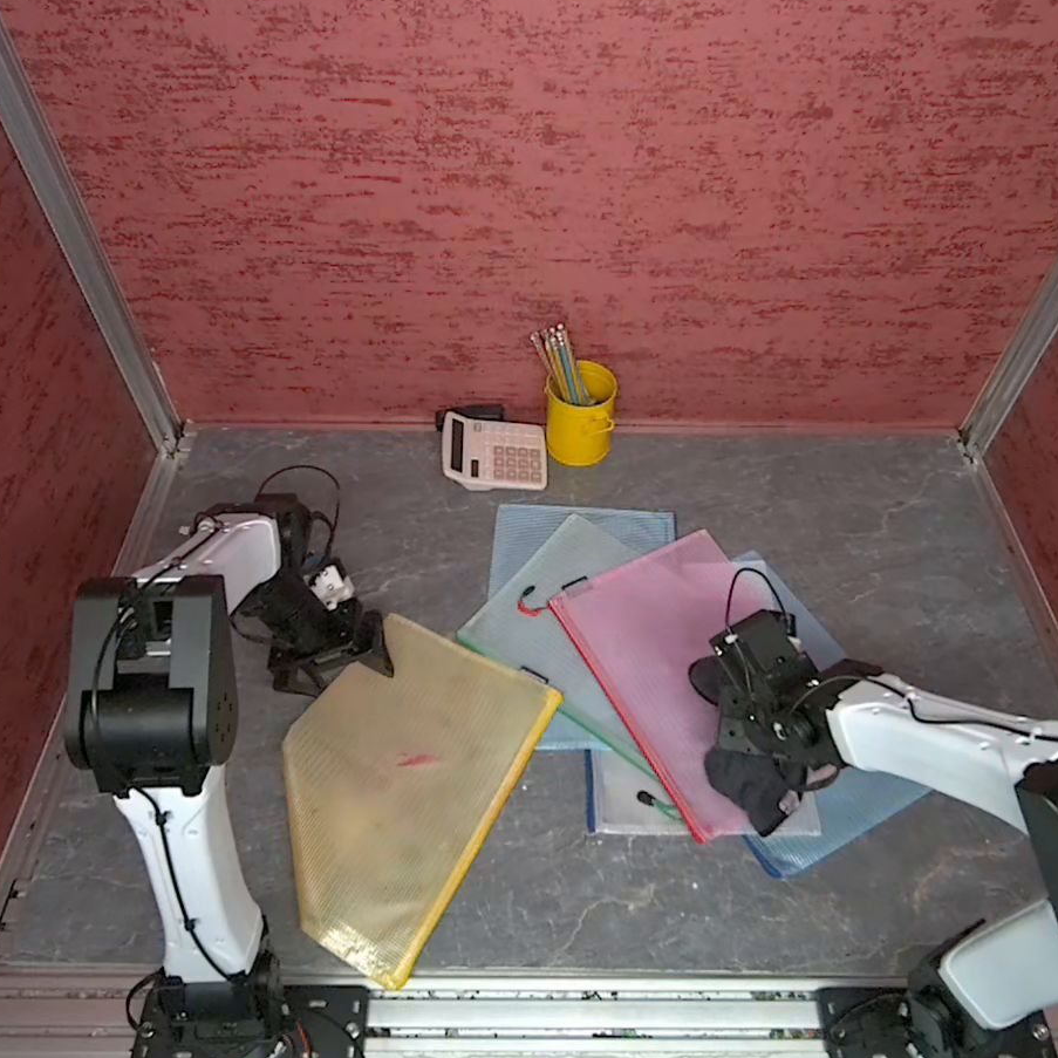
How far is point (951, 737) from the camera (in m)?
0.552
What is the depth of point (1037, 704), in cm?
96.8
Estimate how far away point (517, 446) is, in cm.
118.8
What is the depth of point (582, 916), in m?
0.821
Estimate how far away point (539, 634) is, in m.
1.014
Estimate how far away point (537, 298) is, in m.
1.083
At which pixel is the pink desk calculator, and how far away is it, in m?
(485, 449), 1.177 m
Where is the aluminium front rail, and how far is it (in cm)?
(442, 1038), 76.5 cm
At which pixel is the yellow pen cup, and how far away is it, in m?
(578, 437), 1.159 m
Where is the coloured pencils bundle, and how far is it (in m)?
(553, 343), 1.097 m
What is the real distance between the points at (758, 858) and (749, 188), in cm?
72.5
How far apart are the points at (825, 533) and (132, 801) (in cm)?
87.0
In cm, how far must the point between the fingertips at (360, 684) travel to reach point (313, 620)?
13.5
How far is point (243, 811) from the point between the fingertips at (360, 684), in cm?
17.5
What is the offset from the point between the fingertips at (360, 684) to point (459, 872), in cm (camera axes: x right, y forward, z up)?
12.3, -12.1, -16.0
